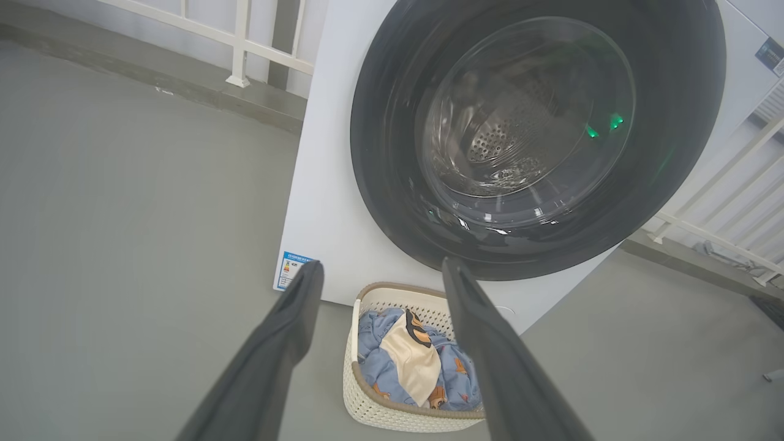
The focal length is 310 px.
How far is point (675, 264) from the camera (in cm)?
145.5
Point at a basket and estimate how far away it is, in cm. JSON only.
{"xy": [367, 410], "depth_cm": 43.8}
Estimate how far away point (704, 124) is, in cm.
36.2
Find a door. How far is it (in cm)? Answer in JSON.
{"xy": [674, 92], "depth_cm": 35.6}
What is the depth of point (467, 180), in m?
0.506
